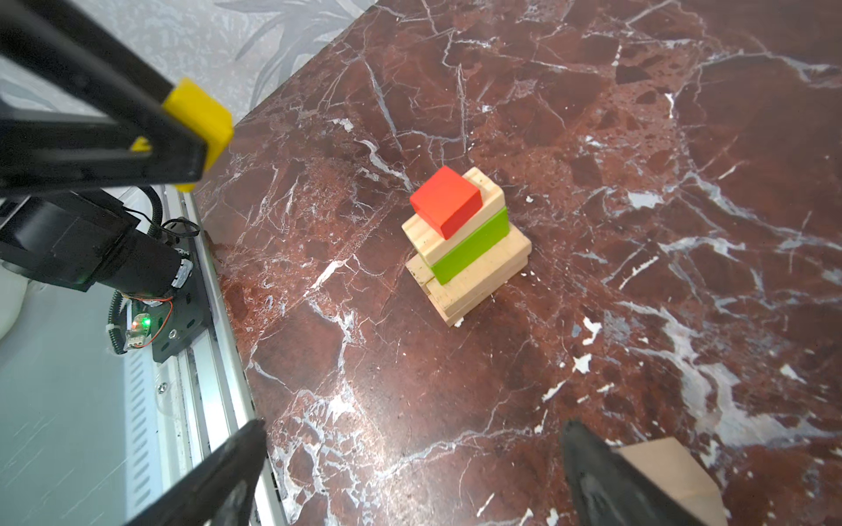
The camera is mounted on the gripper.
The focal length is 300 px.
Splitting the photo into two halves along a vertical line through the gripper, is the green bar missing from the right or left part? Left
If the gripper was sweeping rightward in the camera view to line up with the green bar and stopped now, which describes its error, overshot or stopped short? Stopped short
